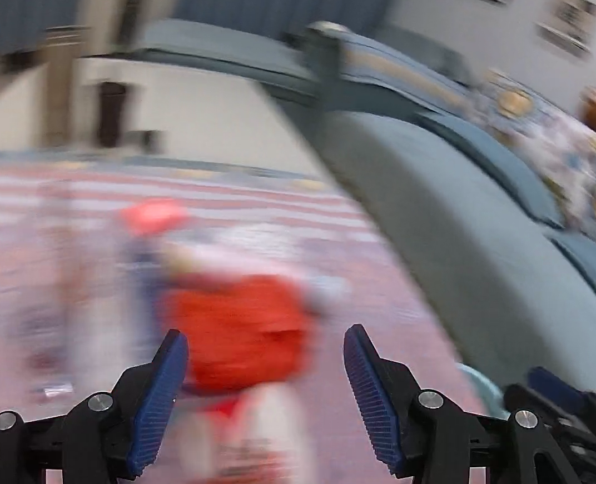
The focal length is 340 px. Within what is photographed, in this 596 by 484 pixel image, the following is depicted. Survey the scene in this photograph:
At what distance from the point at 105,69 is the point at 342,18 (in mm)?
1891

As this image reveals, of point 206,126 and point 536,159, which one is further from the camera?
point 536,159

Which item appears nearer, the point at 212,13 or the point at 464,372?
the point at 464,372

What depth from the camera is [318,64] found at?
1257 mm

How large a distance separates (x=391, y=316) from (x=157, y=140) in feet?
1.481

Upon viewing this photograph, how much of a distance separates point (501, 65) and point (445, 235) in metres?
1.355

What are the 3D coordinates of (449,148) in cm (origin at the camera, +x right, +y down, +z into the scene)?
(53.0, -32.3, 108.0)

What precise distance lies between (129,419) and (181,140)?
0.555 m

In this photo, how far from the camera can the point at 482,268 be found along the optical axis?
0.650m

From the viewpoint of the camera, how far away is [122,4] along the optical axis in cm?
150.2

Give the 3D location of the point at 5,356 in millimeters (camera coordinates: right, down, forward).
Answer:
(-227, 90, 184)

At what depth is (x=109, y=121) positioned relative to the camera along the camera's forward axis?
17.46 inches

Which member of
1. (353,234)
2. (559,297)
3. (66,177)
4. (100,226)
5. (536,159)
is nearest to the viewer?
(100,226)

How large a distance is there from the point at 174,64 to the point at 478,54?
1.594 m

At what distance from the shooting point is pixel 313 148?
1.293m

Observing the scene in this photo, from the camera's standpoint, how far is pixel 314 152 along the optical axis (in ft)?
4.200

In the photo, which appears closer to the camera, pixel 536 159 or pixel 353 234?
pixel 353 234

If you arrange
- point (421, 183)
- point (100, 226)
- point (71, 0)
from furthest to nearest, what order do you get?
point (71, 0)
point (421, 183)
point (100, 226)

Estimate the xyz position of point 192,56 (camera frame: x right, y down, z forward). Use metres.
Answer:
(-0.351, -0.643, 1.018)

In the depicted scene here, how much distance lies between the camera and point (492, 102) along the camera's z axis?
1178mm

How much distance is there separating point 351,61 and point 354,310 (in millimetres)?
984

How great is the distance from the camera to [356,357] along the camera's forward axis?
105 mm

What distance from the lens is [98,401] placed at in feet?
0.223
